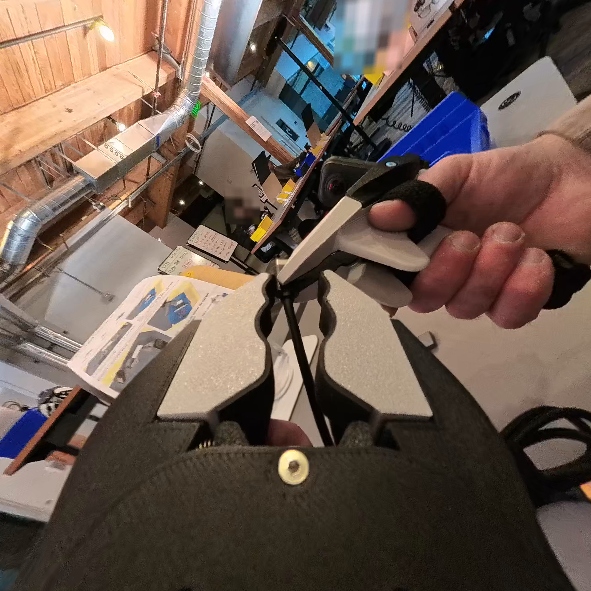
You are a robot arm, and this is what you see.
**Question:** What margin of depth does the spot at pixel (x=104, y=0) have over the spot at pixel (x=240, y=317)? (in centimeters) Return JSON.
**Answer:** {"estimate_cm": 256.9}

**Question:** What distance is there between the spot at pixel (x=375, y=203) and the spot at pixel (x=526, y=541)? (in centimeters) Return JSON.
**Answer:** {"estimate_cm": 13.9}

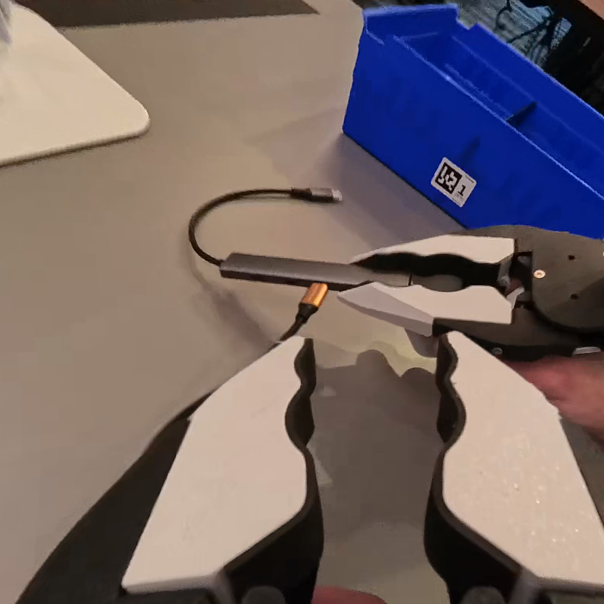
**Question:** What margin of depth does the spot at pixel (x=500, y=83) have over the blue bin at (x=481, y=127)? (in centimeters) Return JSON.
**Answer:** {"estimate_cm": 15.3}

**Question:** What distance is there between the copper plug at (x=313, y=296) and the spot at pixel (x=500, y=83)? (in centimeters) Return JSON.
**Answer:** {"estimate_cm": 44.7}

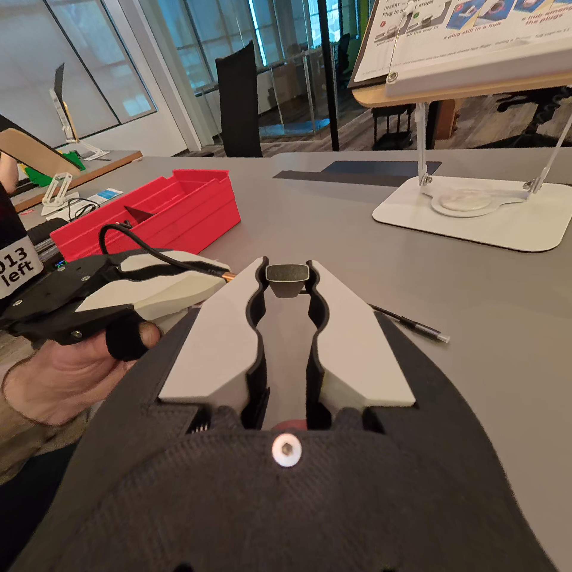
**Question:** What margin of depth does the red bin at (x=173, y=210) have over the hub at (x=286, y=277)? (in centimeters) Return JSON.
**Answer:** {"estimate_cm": 27.6}

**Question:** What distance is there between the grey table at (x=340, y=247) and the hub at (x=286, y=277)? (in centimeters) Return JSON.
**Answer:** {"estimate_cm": 27.3}

